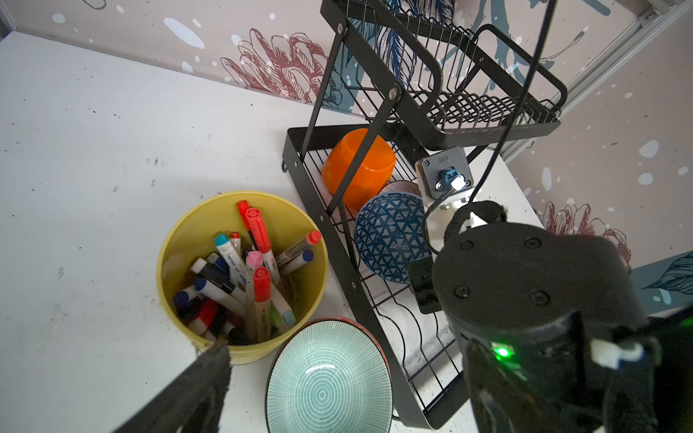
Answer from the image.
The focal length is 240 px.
- Can you tell if the table at [94, 150] is closer to the camera than the yellow cup at [195, 240]?
(A) No (B) Yes
- A
- Need depth of the dish rack at [338, 250] from the camera.
(A) 328 millimetres (B) 1147 millimetres (C) 2145 millimetres (D) 614 millimetres
- A
- Do you think pixel [593, 294] or the pale teal bowl at [326, 383] is closer to the camera?
(A) the pale teal bowl at [326, 383] (B) pixel [593, 294]
- B
- Say the depth of pixel [630, 14].
(A) 543 millimetres (B) 905 millimetres
- A
- Say whether pixel [181, 199] sits closer to the lens than pixel [123, 291] does.
(A) No (B) Yes
- A
- Of the two, pixel [591, 159] and pixel [572, 383], which is closest to the camera?
(A) pixel [572, 383] (B) pixel [591, 159]
- A
- How far from the camera would you say pixel [271, 113] is?
(A) 144 millimetres (B) 269 millimetres (C) 501 millimetres (D) 934 millimetres
- C
